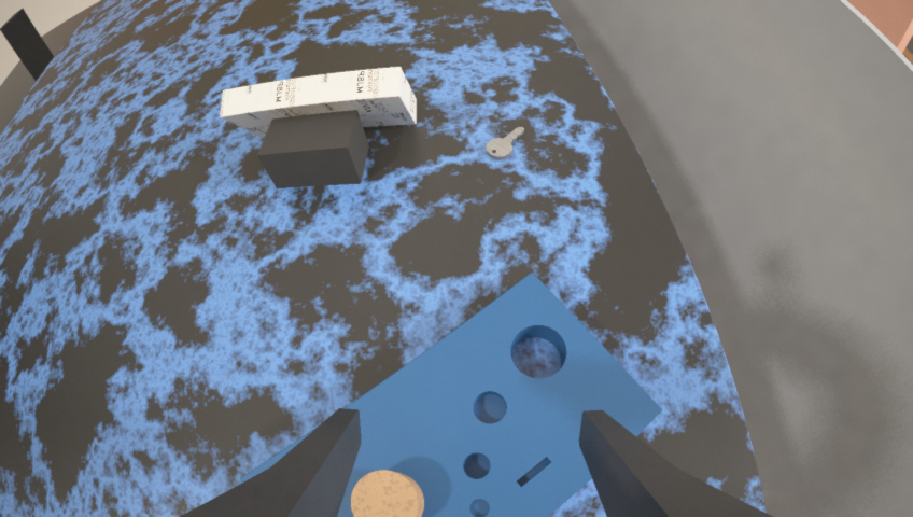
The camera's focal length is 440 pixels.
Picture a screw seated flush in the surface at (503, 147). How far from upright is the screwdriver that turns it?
0°.
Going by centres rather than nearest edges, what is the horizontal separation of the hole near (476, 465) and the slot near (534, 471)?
1.2in.
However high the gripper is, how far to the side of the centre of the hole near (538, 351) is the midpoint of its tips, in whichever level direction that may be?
2.6in.
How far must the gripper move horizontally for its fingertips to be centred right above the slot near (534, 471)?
1.3in.
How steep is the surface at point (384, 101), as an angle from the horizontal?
61°.
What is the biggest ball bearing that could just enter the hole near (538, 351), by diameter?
1.3in.
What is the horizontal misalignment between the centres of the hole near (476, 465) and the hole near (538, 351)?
2.9in.
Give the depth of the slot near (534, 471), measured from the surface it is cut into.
0.3in.
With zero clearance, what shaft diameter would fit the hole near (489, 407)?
0.7in.
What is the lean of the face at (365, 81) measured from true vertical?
60°.
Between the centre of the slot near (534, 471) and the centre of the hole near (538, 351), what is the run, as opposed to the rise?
2.7in.
